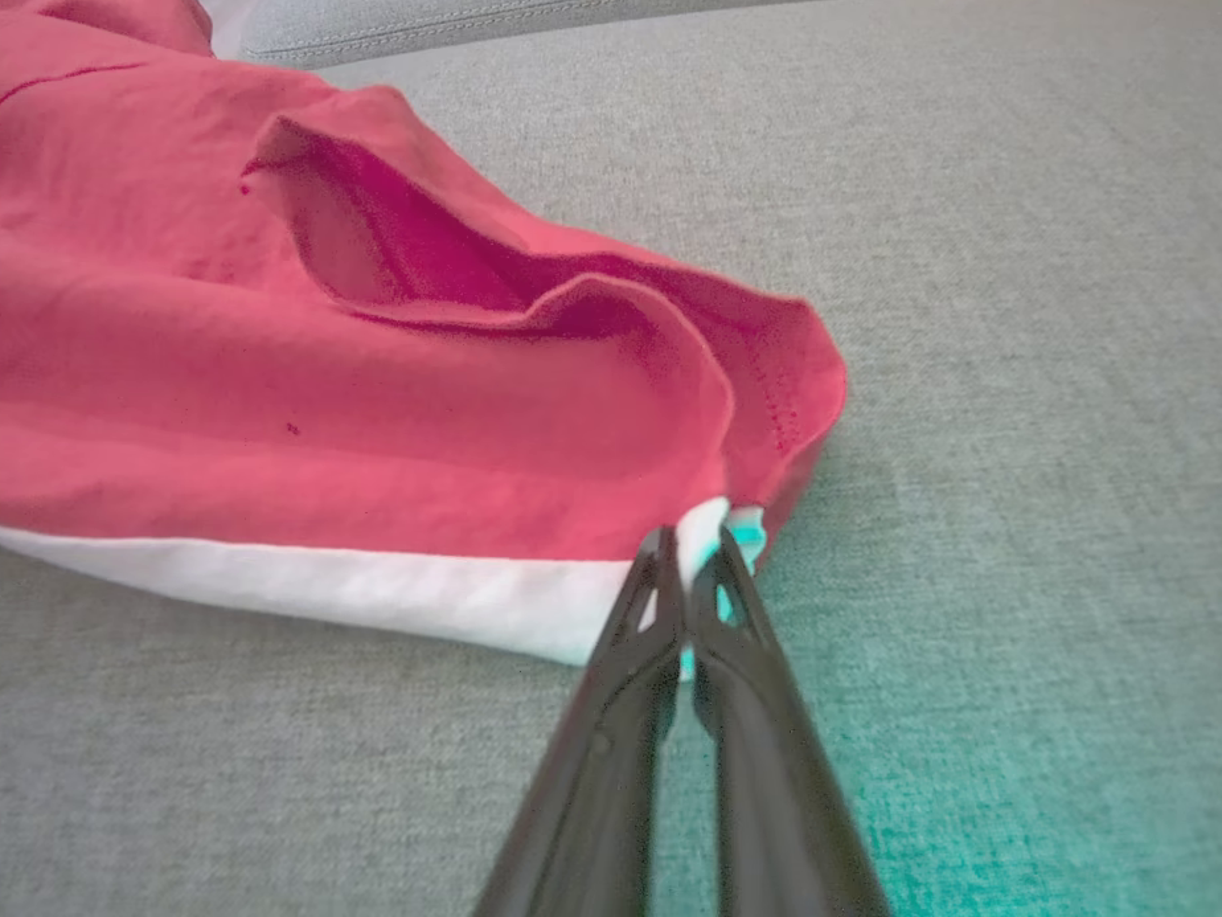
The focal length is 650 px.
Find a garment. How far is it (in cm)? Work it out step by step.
Location: (234, 365)
Opposite edges: (203, 599), (375, 87)
Size in the image = √((375 − 203)² + (599 − 87)²) = 540 px
True size ≈ 10.6 cm
Depth = focal length × true size ÷ size in the image = 650 × 10.6 ÷ 540 = 12.8 cm
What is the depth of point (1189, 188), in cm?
17.1
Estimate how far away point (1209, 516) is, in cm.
11.6
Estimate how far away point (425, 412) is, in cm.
11.8
